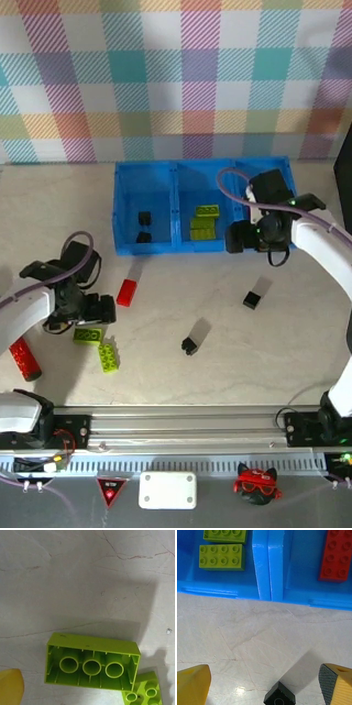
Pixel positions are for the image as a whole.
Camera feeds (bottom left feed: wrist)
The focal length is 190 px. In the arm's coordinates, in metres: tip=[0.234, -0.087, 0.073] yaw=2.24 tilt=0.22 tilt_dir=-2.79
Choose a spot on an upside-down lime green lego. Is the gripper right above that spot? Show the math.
Upside-down lime green lego: pixel (93, 662)
Spot straight below the gripper: (104, 642)
Error right in the picture ≈ -0.009 m
Error up in the picture ≈ -0.016 m
Picture right, in the arm's axes = (cos(yaw), sin(yaw)) = (cos(2.24), sin(2.24)) = (-0.620, 0.784)
Picture up, in the arm's axes = (-sin(yaw), cos(yaw)) = (-0.784, -0.620)
Move = error right * picture right + error up * picture up = -0.009 * (-0.620, 0.784) + (-0.016) * (-0.784, -0.620) = (0.018, 0.003) m
New position = tip + move = (0.234, -0.087) + (0.018, 0.003) = (0.252, -0.084) m
Distance to move = sqrt(0.018^2 + 0.003^2) = 0.018 m
Lined up (within 0.02 m)? 0.018 < 0.02, so yes
